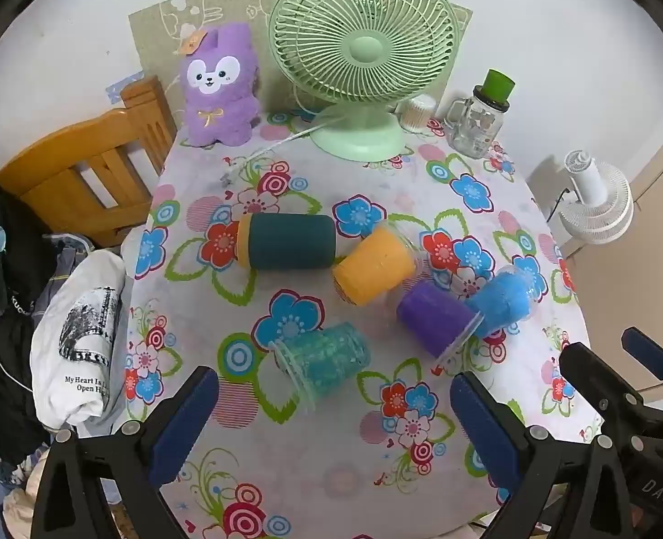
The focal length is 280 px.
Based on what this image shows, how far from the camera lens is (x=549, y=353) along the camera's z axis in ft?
1.01

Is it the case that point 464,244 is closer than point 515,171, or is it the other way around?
point 464,244

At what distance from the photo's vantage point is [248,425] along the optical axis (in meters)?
0.25

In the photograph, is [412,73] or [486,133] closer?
[412,73]

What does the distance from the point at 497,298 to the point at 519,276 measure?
0.148 ft

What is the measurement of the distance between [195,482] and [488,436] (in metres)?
0.31

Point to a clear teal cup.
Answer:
(326, 358)

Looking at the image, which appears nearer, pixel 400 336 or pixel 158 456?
pixel 158 456

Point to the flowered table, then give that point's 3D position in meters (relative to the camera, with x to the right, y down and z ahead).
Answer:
(330, 463), at (-0.001, 0.203, 0.242)

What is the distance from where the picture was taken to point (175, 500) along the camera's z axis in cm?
19.8

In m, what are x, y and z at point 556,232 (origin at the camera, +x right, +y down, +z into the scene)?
(0.897, -0.167, 0.843)

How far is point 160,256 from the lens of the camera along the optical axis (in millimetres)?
335

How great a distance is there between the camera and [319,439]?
0.833 ft

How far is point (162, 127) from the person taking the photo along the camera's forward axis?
0.41 metres

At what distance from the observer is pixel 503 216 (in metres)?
0.41

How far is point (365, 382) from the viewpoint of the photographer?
285 mm

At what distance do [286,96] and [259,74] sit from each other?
75mm

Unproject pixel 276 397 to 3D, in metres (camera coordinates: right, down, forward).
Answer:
(-0.059, 0.136, 0.271)

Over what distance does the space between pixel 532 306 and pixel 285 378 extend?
14.49 inches
